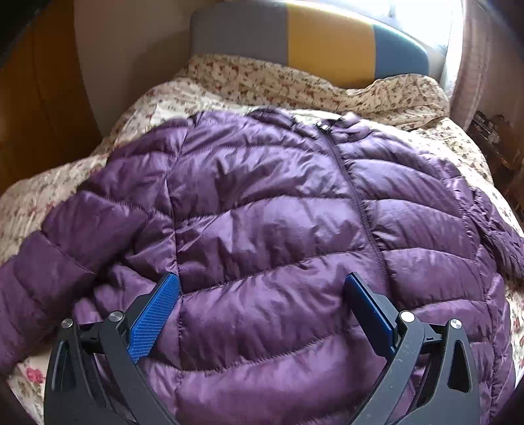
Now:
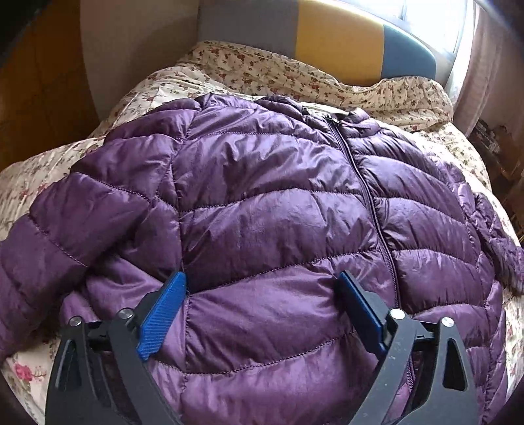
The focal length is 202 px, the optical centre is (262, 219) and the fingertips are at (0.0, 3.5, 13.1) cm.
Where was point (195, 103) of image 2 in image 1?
[188, 122]
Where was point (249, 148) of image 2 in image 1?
[238, 161]
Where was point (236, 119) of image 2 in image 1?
[226, 134]
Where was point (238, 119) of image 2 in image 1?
[228, 134]
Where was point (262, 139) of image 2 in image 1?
[250, 151]
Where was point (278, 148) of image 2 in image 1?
[266, 159]
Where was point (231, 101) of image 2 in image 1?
[222, 117]
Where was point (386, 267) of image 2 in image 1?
[376, 266]
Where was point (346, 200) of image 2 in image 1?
[334, 204]
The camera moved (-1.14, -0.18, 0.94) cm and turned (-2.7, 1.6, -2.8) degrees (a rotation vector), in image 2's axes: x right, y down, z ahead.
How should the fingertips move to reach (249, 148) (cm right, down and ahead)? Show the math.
Match in image 1: (238, 161)
Lens distortion: small
Corrected for the turn = (238, 161) rotated by (2.7, -1.6, 2.8) degrees = (235, 149)
Disparity in x = 235 − 249 = -14 px
Pixels from centre = 235 − 262 = -27 px
Depth = (focal length × move right − pixels from centre × move ahead) ÷ disparity = (202 × (-1.14) − (-27) × 0.94) ÷ (-14) = (-230.28 − (-25.38)) ÷ (-14) = -204.9 ÷ (-14) = 14.6 cm
Right of the camera ≈ -0.9 cm
Down from the camera ≈ -5.4 cm
Offset = (right, down, depth) − fingertips = (-0.9, -5.4, 14.6) − (0.0, 3.5, 13.1) = (-0.9, -8.9, 1.5) cm
Between the fingers? no
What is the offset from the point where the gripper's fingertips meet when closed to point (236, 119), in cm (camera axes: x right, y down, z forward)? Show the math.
Match in image 1: (226, 134)
Lens distortion: small
Corrected for the turn = (226, 134) rotated by (2.7, -1.6, 2.8) degrees = (224, 120)
Disparity in x = 224 − 236 = -12 px
Pixels from centre = 224 − 262 = -38 px
Depth = (focal length × move right − pixels from centre × move ahead) ÷ disparity = (202 × (-1.14) − (-38) × 0.94) ÷ (-12) = (-230.28 − (-35.72)) ÷ (-12) = -194.56 ÷ (-12) = 16.2 cm
Right of the camera ≈ -2.3 cm
Down from the camera ≈ -8.9 cm
Offset = (right, down, depth) − fingertips = (-2.3, -8.9, 16.2) − (0.0, 3.5, 13.1) = (-2.3, -12.4, 3.1) cm
Between the fingers? no
